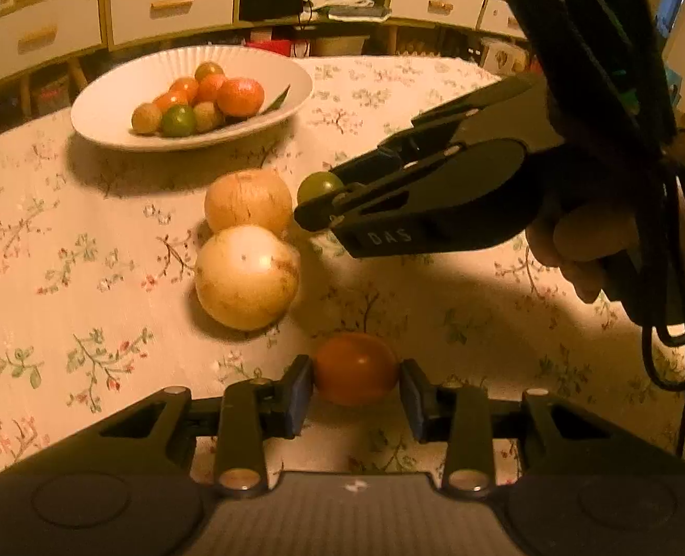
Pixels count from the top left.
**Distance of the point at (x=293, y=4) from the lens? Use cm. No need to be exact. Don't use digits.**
ninety-seven centimetres

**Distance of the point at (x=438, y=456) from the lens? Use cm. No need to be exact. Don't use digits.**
sixteen centimetres

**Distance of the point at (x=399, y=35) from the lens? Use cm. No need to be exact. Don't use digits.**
one hundred thirty-one centimetres

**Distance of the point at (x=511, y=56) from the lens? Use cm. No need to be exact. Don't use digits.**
one hundred fifty-one centimetres

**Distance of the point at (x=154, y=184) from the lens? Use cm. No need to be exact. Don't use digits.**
twenty-five centimetres

